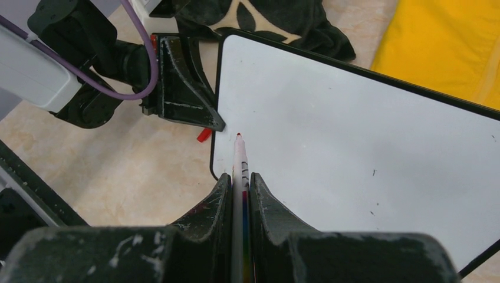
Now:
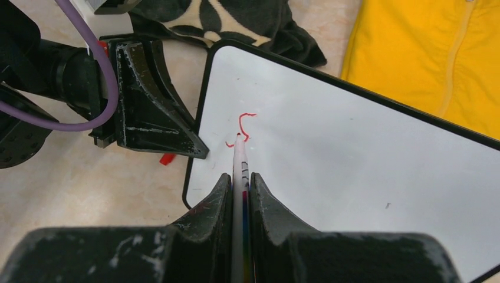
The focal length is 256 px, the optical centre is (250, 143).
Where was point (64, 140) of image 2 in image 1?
[131, 120]
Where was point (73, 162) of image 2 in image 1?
[134, 136]
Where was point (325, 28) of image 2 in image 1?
[359, 26]
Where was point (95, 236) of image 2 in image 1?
on the gripper
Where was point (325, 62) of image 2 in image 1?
[354, 57]
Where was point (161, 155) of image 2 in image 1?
[198, 133]
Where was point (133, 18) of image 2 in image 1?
[187, 23]
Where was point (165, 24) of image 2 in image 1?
[211, 27]
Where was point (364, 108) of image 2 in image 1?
[346, 78]
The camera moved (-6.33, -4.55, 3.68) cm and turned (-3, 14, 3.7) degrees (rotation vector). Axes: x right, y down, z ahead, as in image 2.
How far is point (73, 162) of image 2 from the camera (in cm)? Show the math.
Match in image 1: (134, 136)
Lens distortion: small
Without the rotation = (134, 136) rotated by (3, -14, -3.7) degrees = (46, 131)
Disparity in y = 131 − 162 = -31 px
Pixels from centre = 131 − 143 = -12 px
Depth = (focal length × move down − pixels from centre × move ahead) ÷ disparity = (256 × (-4.55) − (-12) × 3.68) ÷ (-31) = (-1164.8 − (-44.16)) ÷ (-31) = -1120.64 ÷ (-31) = 36.1 cm
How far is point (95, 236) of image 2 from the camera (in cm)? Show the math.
Match in image 1: it moves with the camera, so can't triangulate
Estimated depth ≈ 3.3 cm
